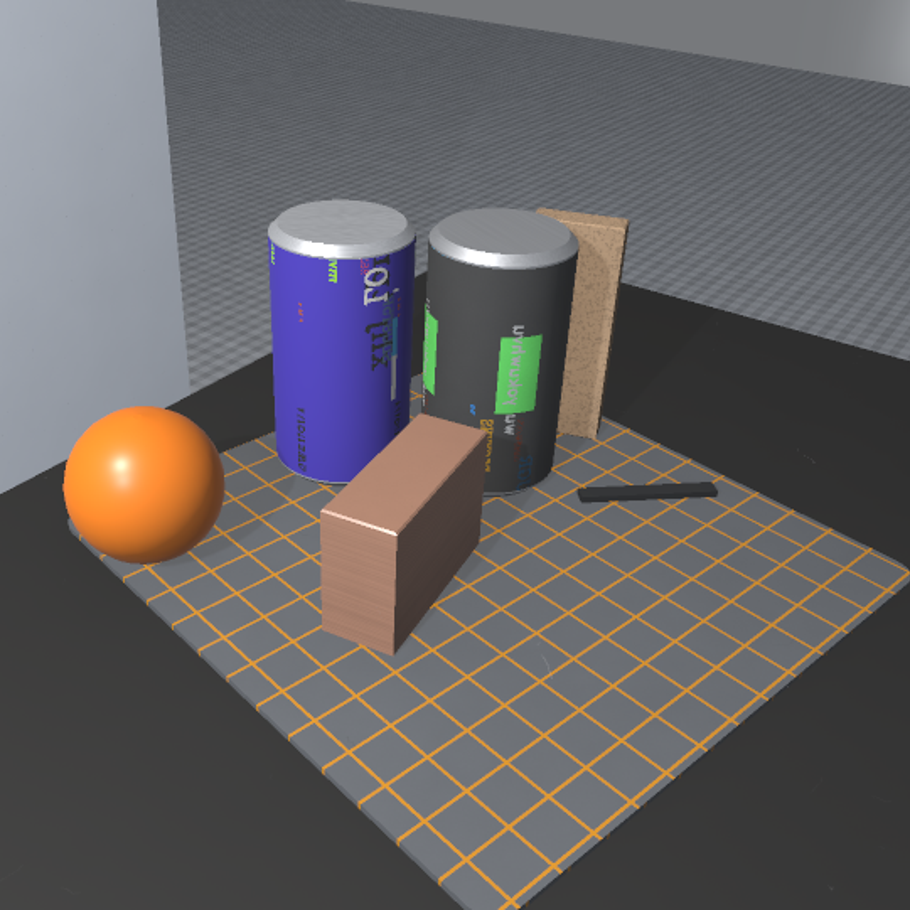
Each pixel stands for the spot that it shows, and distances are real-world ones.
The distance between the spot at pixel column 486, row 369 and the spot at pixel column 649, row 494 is 11 centimeters.
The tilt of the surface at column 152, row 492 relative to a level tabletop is 63°.
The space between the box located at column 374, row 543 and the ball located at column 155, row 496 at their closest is 6 centimeters.
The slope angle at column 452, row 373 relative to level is 90°.
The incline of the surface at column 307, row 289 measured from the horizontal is 90°.
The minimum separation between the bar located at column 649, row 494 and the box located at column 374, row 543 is 6 centimeters.
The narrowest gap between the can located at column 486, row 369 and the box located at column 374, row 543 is 3 centimeters.
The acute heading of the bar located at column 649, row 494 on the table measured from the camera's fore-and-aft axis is 79°.
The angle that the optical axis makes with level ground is 32°.
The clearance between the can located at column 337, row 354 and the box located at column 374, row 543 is 4 centimeters.
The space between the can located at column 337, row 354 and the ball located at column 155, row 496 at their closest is 5 centimeters.
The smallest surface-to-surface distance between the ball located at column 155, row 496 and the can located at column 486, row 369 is 10 centimeters.
